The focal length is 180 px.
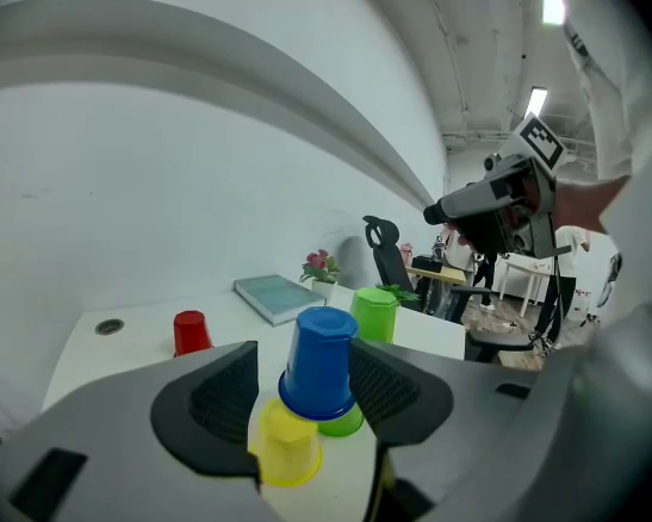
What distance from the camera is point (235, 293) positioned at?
19.94 inches

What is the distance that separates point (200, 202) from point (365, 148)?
95.7 cm

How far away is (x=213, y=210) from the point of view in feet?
1.432

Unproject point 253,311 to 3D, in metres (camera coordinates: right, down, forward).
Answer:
(-0.182, 0.131, 0.425)

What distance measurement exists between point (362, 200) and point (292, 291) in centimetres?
77.1

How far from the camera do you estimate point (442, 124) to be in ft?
8.864

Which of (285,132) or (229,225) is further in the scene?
(285,132)

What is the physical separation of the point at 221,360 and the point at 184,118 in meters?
0.577

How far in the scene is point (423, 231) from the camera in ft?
8.797

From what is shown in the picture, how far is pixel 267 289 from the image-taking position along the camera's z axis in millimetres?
503

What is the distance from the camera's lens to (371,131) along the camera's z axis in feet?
2.523

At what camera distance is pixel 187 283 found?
0.415 meters

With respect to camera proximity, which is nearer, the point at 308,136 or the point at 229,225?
the point at 229,225

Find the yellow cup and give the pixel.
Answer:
[285, 443]

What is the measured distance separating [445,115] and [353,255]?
346.6 centimetres

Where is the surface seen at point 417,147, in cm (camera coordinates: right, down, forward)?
(83.4, -99.1, 136.6)

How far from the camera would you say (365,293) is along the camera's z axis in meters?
0.203

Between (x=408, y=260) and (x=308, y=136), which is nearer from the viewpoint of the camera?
(x=308, y=136)
